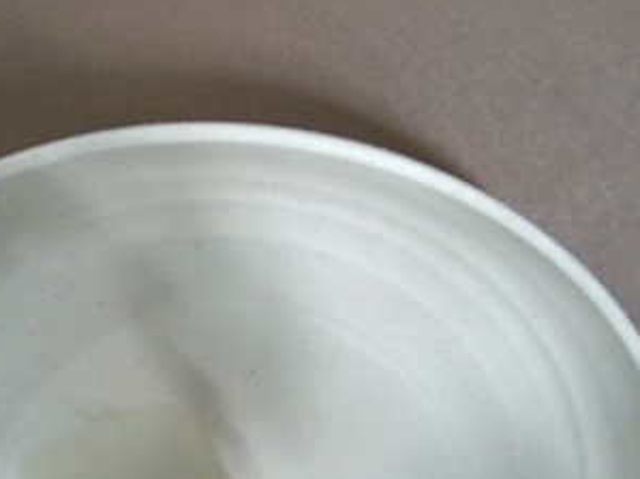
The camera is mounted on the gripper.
The camera sees the spot at <140, 16> at a depth of 15.5 cm.
The camera sees the spot at <454, 236> at a depth of 16.1 cm.
The camera sees the plate at <384, 321> at a depth of 16.8 cm.
The camera sees the spot at <161, 56> at a depth of 15.8 cm.
The camera sees the spot at <617, 246> at a depth of 18.0 cm.
The camera sees the spot at <339, 170> at a depth of 15.5 cm.
